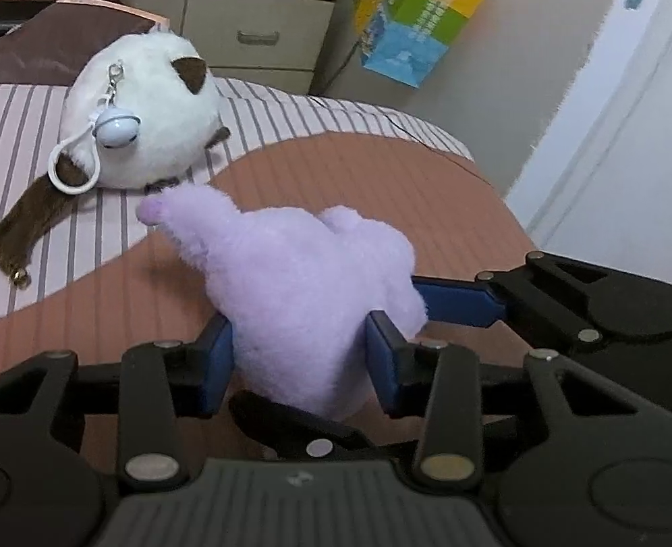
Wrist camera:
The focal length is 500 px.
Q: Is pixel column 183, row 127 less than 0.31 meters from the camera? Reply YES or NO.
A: YES
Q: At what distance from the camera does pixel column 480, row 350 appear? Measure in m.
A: 0.247 meters
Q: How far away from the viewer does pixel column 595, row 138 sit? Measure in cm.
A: 62.0 centimeters
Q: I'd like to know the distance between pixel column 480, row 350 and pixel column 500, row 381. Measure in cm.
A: 15.3 centimeters
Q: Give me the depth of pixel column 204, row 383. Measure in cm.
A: 10.4 centimeters
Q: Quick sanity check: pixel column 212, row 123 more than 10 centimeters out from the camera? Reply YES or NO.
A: YES
